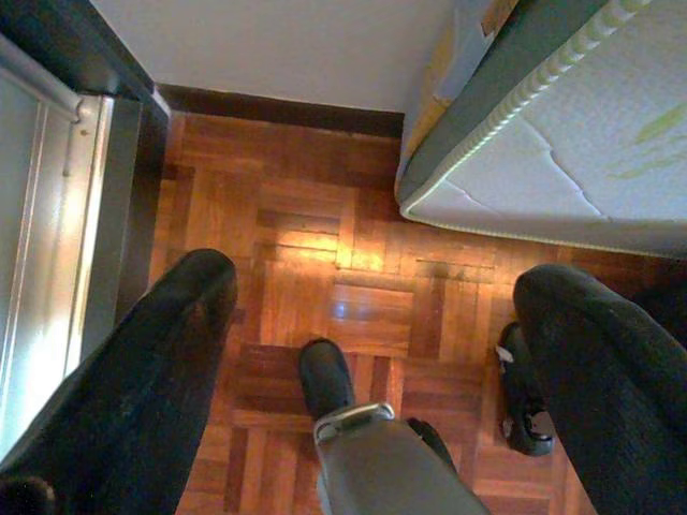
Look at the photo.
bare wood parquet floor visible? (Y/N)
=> Y
